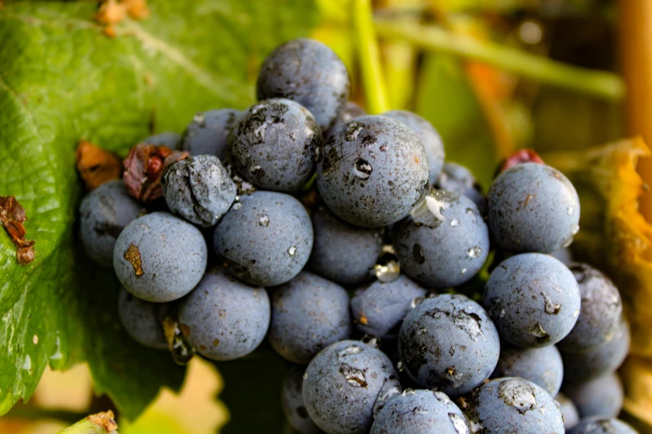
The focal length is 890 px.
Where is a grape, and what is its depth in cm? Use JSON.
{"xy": [372, 171], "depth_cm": 10.6}
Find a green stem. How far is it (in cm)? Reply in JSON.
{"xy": [505, 59], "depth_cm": 17.5}
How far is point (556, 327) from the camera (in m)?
0.11
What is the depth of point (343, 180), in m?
0.11
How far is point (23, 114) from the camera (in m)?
0.12
